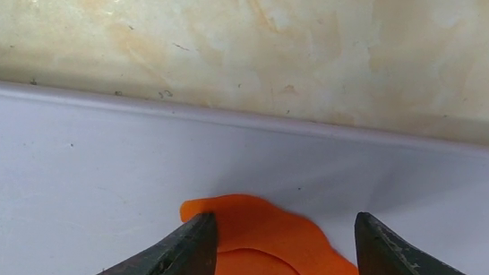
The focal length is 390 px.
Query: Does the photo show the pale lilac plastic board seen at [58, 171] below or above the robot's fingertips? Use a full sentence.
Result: In the photo, the pale lilac plastic board seen at [58, 171] is above the robot's fingertips.
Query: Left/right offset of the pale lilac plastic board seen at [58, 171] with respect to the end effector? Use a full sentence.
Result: In the left-right direction, the pale lilac plastic board is displaced from the claw by 7.9 centimetres left.
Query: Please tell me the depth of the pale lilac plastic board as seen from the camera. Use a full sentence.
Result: In camera coordinates, the pale lilac plastic board has a depth of 13.6 centimetres.
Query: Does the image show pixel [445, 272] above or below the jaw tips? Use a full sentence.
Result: Pixel [445, 272] appears below the jaw tips in the image.
